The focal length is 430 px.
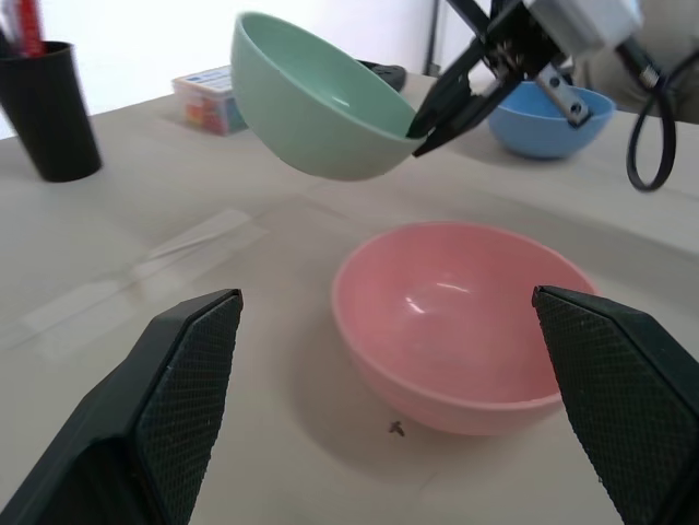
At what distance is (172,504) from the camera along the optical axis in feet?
0.21

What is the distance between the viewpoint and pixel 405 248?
284 mm

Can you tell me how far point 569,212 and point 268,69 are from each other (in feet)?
1.00

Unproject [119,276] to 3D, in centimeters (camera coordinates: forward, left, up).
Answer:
(33.8, 17.9, -1.0)

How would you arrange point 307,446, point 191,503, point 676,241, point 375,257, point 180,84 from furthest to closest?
point 180,84 > point 676,241 > point 375,257 > point 307,446 > point 191,503

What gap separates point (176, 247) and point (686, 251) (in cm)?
42.1

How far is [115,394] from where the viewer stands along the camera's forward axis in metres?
0.06

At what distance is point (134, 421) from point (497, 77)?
0.28 m

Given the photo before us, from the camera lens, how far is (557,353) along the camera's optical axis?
92 mm

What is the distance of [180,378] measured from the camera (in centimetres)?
6.8

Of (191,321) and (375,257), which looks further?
(375,257)

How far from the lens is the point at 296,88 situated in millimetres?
225

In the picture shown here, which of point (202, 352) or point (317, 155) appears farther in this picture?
point (317, 155)

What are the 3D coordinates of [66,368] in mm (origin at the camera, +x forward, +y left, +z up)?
(264, 174, -65)

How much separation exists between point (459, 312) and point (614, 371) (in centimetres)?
21.2

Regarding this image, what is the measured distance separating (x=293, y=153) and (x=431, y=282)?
12.7 centimetres

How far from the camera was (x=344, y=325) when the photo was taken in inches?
8.19

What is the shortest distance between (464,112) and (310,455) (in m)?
0.22

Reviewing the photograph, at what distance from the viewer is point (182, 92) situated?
58.8cm

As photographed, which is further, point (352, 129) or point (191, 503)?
point (352, 129)

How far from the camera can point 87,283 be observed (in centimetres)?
33.0

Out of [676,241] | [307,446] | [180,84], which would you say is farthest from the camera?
[180,84]

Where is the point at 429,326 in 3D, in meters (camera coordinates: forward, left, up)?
(0.277, -0.052, -0.040)
